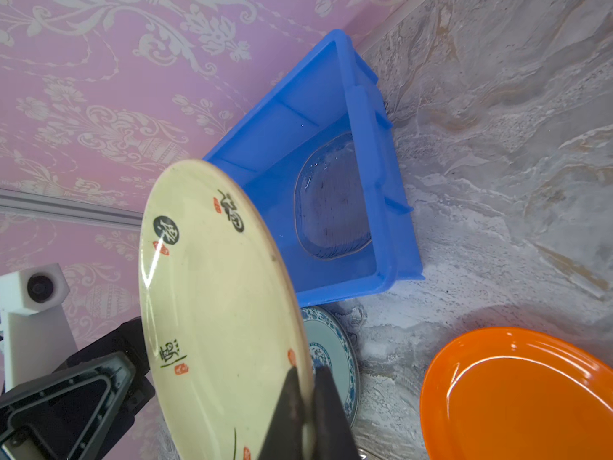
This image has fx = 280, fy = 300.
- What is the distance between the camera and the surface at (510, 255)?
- Roughly 24.0 centimeters.
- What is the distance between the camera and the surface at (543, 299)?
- Roughly 22.2 centimeters.
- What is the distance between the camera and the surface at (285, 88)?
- Roughly 33.0 centimeters.
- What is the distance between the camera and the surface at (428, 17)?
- Roughly 31.8 centimeters.
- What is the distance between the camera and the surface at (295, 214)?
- Roughly 41.5 centimeters.
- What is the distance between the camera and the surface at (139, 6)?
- Roughly 32.4 centimeters.
